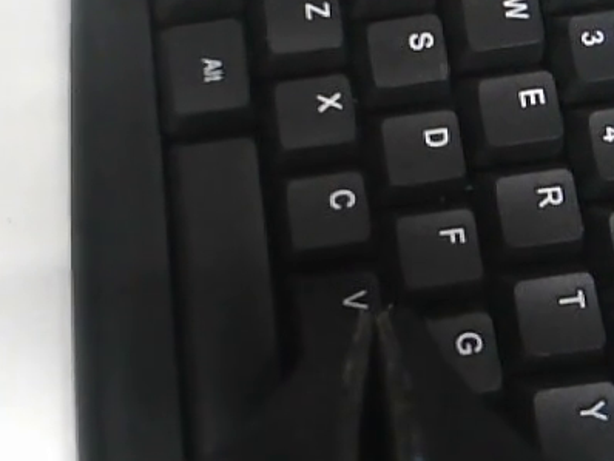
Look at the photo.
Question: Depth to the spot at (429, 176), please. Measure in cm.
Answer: About 13.6 cm from the camera.

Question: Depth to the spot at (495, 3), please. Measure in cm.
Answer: About 14.1 cm from the camera.

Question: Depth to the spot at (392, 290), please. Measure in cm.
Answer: About 13.5 cm from the camera.

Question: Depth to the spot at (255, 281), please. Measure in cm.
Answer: About 13.7 cm from the camera.

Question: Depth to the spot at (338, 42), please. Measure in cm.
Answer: About 14.2 cm from the camera.

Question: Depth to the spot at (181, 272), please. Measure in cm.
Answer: About 14.0 cm from the camera.

